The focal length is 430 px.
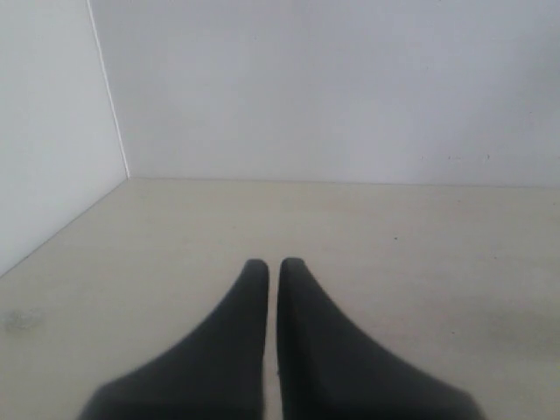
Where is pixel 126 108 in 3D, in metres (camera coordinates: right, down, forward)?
(-0.255, -0.137, 0.728)

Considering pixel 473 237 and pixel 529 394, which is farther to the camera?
pixel 473 237

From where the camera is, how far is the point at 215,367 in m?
0.063

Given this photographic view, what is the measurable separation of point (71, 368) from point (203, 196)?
0.356m

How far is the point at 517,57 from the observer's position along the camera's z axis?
1.861 ft

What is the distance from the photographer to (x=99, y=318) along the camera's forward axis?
1.444 ft

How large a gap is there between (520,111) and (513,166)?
0.273 feet

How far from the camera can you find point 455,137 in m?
0.632

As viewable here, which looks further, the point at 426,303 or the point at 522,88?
the point at 522,88

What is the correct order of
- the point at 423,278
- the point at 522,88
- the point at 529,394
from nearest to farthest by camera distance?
the point at 529,394
the point at 423,278
the point at 522,88

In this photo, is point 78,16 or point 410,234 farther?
point 78,16

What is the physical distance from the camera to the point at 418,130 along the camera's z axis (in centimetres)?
63.8

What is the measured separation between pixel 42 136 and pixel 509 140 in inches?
25.50

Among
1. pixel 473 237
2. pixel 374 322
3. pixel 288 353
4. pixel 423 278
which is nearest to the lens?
pixel 288 353

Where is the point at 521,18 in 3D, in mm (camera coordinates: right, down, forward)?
(306, -216, 546)

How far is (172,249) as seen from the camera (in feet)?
1.810

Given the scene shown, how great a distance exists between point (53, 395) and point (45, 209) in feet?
1.039

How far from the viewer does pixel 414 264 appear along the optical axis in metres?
0.479

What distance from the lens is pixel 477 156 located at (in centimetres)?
63.8

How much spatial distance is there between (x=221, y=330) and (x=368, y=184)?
24.90 inches

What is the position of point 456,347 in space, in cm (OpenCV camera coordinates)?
(15.0, 13.2, 36.6)

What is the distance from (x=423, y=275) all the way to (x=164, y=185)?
473mm

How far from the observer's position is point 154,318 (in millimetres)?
433
